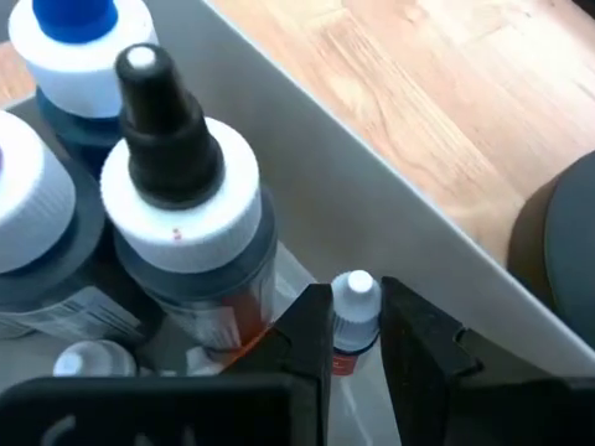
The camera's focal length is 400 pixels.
Question: How far is the small white-capped bottle at pixel (353, 297) from me, looking through this camera?
(a) 97 millimetres
(b) 142 millimetres
Answer: a

Question: Kindly provide the distance between the small white-capped bottle at pixel (353, 297) and the food coloring bottles at pixel (170, 186).
(a) 52 millimetres
(b) 35 millimetres
(c) 24 millimetres
(d) 78 millimetres
Answer: a

Question: What distance is the point at (384, 212) from the camera at?
(a) 420 millimetres
(b) 271 millimetres
(c) 112 millimetres
(d) 174 millimetres
Answer: c

Question: what depth is the food coloring bottles at pixel (170, 186) at
(a) 66 millimetres
(b) 35 millimetres
Answer: a

Question: Checking: how far is the point at (234, 311) from my camera right now?
(a) 93 millimetres
(b) 30 millimetres
(c) 64 millimetres
(d) 43 millimetres
Answer: a

